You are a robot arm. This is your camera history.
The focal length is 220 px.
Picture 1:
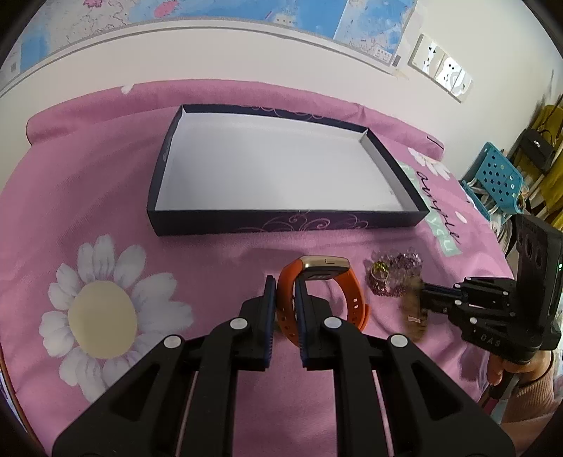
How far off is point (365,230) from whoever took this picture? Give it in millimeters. 217 mm
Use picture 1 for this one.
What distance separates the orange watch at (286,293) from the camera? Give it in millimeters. 114 mm
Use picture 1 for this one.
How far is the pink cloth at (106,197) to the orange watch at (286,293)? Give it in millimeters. 191 mm
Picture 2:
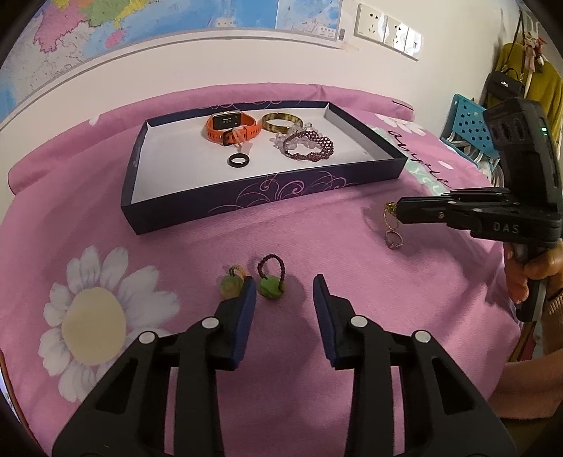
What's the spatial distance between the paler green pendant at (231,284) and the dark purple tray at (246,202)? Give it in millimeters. 74 mm
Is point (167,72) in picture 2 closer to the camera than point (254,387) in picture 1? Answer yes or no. No
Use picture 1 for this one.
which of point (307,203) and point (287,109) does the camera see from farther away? Point (287,109)
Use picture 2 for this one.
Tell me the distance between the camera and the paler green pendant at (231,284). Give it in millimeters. 125 mm
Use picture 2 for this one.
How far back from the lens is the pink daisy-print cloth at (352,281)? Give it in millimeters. 145 mm
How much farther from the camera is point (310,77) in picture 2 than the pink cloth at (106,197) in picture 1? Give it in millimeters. 207 mm
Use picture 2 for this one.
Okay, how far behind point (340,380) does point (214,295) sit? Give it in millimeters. 28 mm
